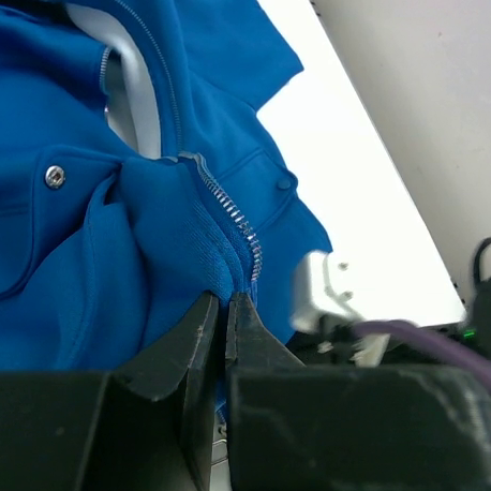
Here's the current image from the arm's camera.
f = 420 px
gap between jaw tips and the round snap at pixel column 56, row 178? 13.4 cm
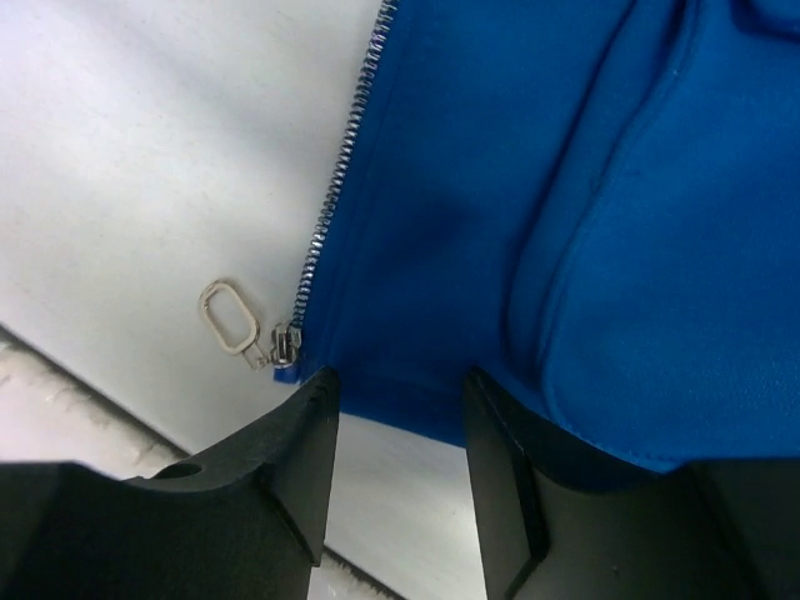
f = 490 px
gap between jaw tips and the zipper teeth? 9.7 cm
